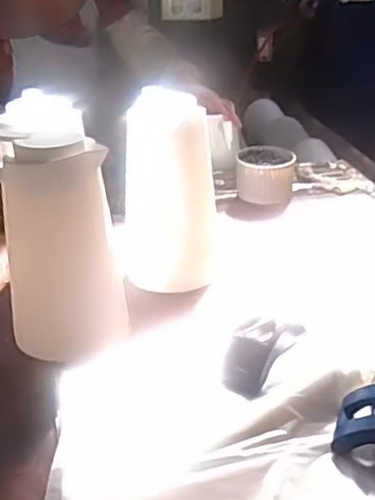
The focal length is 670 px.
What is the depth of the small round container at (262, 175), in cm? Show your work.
Opposite edges: (236, 175), (295, 175)
True span ≈ 10.6 cm
Span in the image = 295 - 236 = 59 px
Distance = focal length × true span / span in the image = 670 × 10.6 / 59 = 120.4 cm
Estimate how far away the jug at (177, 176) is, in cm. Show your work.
Opposite edges: (172, 89), (171, 293)
True span ≈ 27.2 cm
Span in the image = √((172 - 171)² + (293 - 89)²) = 204 px
Distance = focal length × true span / span in the image = 670 × 27.2 / 204 = 89.3 cm
